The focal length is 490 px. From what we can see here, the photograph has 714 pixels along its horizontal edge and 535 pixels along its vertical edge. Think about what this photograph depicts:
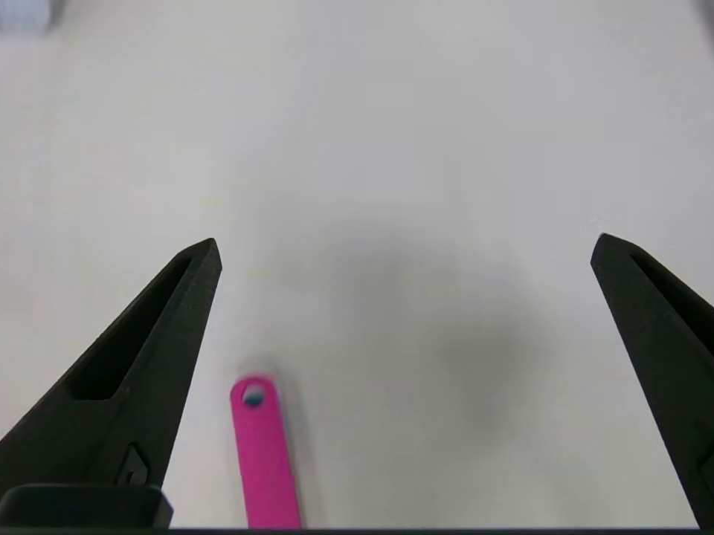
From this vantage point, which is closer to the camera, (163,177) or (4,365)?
(4,365)

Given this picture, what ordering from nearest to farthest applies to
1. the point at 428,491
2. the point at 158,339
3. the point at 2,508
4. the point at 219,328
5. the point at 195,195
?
the point at 2,508 < the point at 158,339 < the point at 428,491 < the point at 219,328 < the point at 195,195

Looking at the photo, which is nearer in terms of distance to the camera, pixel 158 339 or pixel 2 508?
pixel 2 508

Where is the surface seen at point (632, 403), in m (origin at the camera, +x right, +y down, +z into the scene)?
(0.132, 0.066, 0.227)

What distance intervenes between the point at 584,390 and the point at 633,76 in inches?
8.32

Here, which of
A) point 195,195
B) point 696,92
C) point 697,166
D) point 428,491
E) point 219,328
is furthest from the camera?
point 696,92

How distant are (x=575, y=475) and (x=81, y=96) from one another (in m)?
0.317

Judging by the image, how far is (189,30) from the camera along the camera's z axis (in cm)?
29.3

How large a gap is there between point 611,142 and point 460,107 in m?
0.093

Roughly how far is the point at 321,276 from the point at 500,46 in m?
0.195

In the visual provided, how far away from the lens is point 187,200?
25.1cm

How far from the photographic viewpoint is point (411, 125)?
279 millimetres

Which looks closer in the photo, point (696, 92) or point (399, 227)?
point (399, 227)

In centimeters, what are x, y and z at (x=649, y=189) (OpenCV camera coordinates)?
(16.9, -4.5, 27.5)

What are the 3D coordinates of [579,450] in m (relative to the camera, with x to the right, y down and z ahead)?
(0.102, 0.084, 0.217)

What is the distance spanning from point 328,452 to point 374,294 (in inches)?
2.99

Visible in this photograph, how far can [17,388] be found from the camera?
211 mm

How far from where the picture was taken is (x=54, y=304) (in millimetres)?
226

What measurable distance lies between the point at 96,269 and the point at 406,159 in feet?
0.551

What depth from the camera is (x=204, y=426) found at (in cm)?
21.1

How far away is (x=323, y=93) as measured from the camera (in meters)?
0.283

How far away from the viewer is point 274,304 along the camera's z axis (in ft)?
0.767

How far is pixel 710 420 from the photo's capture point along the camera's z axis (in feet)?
0.263
